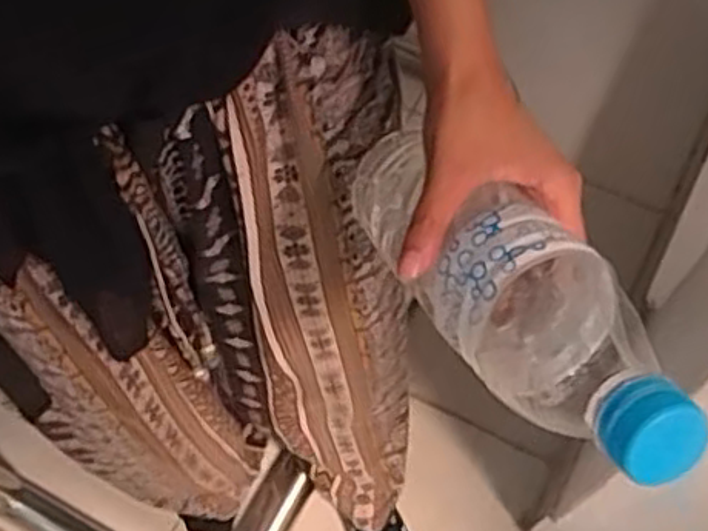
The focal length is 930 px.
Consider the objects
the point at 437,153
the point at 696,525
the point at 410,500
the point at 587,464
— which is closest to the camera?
the point at 437,153

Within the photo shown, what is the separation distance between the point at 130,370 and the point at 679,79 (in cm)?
107.3

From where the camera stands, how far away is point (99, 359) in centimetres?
61.5

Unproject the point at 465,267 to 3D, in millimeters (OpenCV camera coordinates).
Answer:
(44, 1, 372)

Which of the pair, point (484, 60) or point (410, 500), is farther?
point (410, 500)

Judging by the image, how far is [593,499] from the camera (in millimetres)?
845

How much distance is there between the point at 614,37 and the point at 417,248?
4.122 ft

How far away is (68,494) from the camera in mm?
1152

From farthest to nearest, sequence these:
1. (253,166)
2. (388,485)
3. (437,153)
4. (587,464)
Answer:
(388,485), (587,464), (253,166), (437,153)

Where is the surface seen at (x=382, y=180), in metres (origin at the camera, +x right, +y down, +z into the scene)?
(0.014, -0.043, 0.471)

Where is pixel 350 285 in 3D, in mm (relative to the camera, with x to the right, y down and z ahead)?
(-3, 14, 653)

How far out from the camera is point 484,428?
117.3 cm

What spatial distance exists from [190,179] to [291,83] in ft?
0.255

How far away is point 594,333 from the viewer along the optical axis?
37.9 cm

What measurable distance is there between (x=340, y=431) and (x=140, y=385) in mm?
277

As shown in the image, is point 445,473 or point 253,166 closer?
point 253,166

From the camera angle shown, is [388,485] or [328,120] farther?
[388,485]

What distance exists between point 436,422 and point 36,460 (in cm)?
51.5

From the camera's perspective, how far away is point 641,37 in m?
1.489

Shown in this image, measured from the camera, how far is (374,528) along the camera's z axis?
1.083 meters

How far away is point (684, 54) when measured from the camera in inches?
56.75

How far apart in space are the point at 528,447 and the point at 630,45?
0.715m

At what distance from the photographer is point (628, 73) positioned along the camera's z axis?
4.902ft
